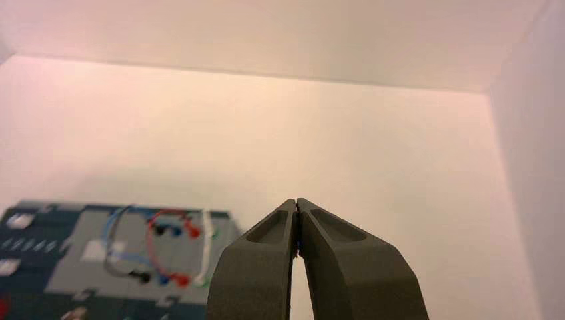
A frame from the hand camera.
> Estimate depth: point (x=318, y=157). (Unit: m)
0.508 m.
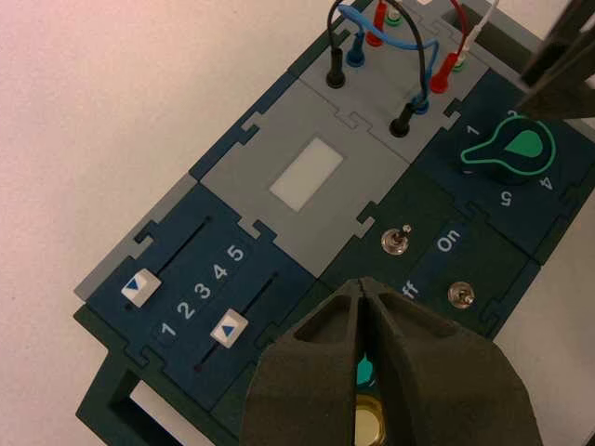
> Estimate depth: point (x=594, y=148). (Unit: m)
0.267 m.
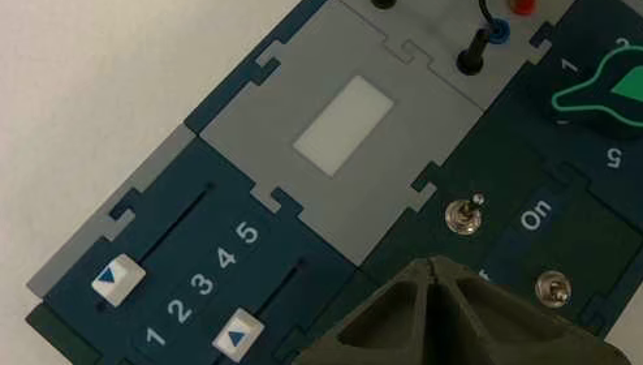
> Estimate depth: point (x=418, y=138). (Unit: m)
0.273 m.
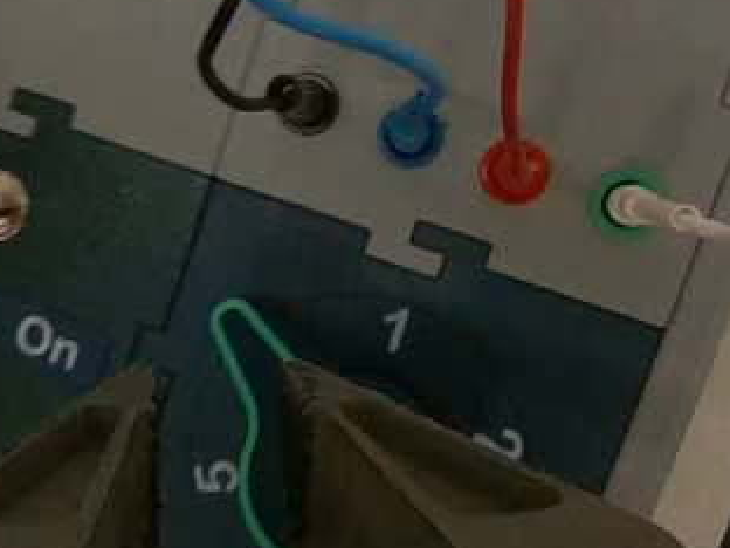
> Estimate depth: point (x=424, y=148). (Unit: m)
0.216 m.
